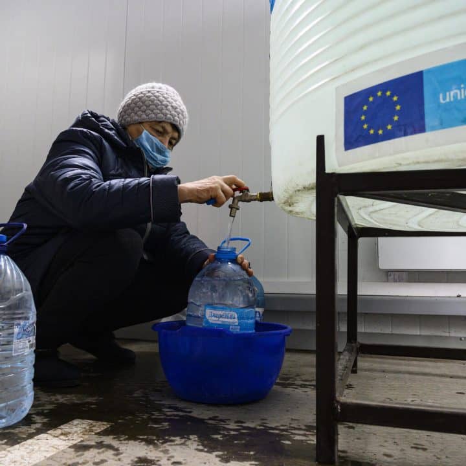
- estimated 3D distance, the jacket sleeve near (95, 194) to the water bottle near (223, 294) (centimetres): 46
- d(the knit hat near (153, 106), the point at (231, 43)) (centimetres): 90
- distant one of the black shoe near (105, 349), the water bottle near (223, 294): black shoe
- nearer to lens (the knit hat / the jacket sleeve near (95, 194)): jacket sleeve
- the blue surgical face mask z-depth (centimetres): 216
